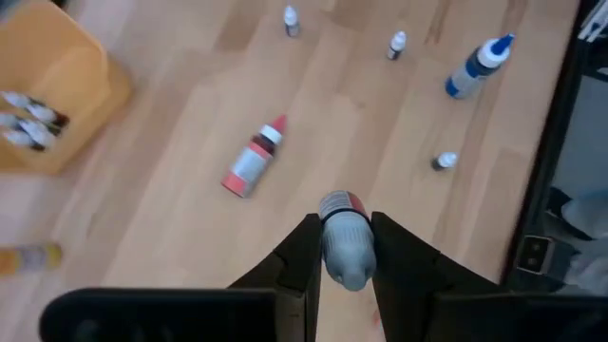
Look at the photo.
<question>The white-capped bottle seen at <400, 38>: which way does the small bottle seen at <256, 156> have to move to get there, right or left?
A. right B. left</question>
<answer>A. right</answer>
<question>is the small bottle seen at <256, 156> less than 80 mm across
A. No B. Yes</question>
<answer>B. Yes</answer>
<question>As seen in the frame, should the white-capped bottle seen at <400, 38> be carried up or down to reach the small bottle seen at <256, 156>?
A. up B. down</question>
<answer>B. down</answer>
